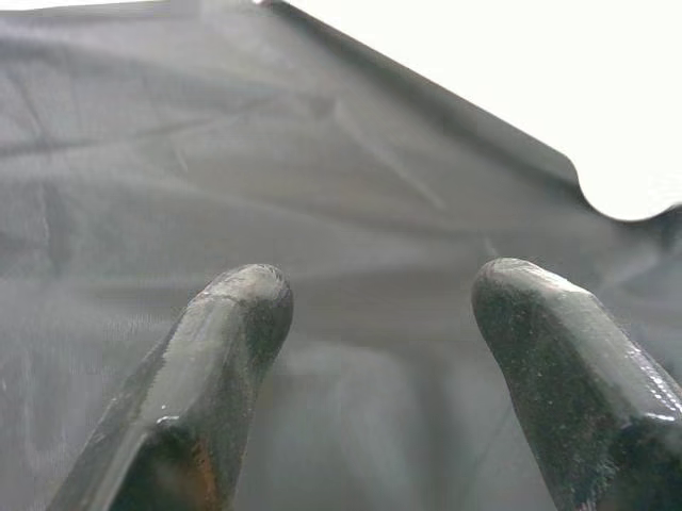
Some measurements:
Given 21cm, is pixel (16,120) nearer the camera than that? Answer yes or no.
no
Given 4.7cm, is pixel (250,384) nearer the camera than that? Answer yes or no.
no
Given 9.6cm, is pixel (65,315) nearer the camera than that? Answer yes or no.
no
Given 20cm, is pixel (47,133) nearer the camera than that? Answer yes or no.
no
Given 20cm, is pixel (343,386) nearer the camera than that? Answer yes or no.
yes
Given 3cm, is pixel (583,480) nearer the camera than that? Answer yes or no.
no
